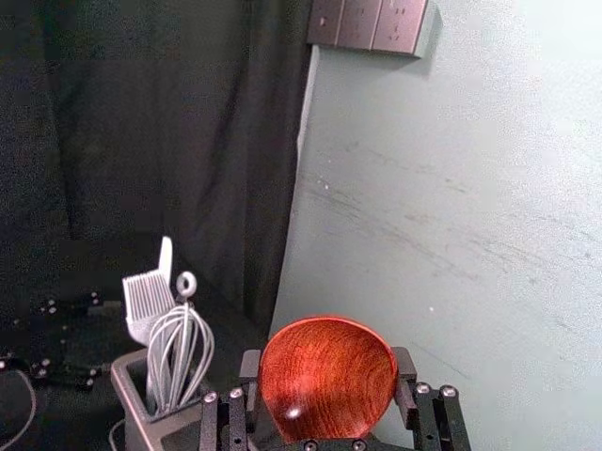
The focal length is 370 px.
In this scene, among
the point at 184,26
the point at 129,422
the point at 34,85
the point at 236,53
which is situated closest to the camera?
the point at 129,422

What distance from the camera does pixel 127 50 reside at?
0.65 meters

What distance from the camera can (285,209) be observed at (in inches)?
35.98

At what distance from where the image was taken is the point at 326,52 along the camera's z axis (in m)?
0.80

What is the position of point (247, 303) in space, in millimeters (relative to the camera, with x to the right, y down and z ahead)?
(-146, 213, 1029)

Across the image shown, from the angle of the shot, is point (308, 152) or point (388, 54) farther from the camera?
point (308, 152)

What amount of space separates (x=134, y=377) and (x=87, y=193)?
21.68 inches

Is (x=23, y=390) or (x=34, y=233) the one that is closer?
(x=23, y=390)

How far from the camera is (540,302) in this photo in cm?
58.3

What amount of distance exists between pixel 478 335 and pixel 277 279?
514mm

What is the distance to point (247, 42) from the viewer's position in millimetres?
755

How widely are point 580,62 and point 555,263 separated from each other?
0.945 ft

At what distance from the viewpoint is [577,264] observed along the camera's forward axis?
0.54 m

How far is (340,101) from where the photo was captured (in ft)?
2.61

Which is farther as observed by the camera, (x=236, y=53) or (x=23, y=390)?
(x=236, y=53)

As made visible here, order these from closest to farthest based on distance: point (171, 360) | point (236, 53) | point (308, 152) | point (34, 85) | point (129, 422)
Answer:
point (171, 360) < point (129, 422) < point (34, 85) < point (236, 53) < point (308, 152)

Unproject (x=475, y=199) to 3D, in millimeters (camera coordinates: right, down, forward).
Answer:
(299, -46, 630)

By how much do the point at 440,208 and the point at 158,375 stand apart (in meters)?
0.56

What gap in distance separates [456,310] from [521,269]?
14.2cm

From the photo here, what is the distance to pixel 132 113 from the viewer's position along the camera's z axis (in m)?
0.71

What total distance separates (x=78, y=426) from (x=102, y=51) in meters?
0.58

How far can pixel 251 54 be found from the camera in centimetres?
76.9

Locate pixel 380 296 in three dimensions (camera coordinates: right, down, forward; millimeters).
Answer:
(173, 152, 801)
